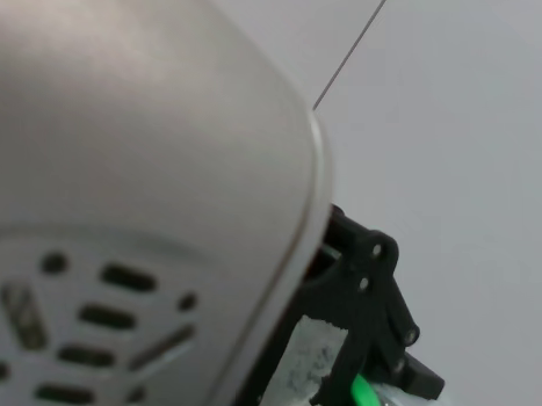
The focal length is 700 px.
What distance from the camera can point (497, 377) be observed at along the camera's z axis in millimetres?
428

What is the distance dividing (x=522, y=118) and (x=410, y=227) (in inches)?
3.94

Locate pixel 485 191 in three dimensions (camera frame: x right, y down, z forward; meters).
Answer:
(0.138, -0.007, 0.460)

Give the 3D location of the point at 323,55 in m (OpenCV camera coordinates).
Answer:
(0.041, -0.118, 0.557)

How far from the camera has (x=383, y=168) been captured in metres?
0.503

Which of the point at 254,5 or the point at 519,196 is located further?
the point at 254,5

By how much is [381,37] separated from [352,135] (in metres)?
0.079

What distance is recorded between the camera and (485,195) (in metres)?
0.460

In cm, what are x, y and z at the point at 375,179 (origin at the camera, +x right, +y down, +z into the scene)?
(7.4, -1.7, 50.4)

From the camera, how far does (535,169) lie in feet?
1.467

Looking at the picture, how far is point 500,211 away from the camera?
0.452 metres

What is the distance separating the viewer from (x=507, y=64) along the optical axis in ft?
1.557

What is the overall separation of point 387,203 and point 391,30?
0.135 metres

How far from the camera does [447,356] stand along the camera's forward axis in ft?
1.462

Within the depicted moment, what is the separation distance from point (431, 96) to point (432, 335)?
16.5 cm

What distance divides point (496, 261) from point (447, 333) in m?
0.054

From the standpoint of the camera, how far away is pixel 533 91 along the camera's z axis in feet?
1.513

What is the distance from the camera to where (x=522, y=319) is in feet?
1.409

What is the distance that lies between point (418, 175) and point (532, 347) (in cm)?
13.2
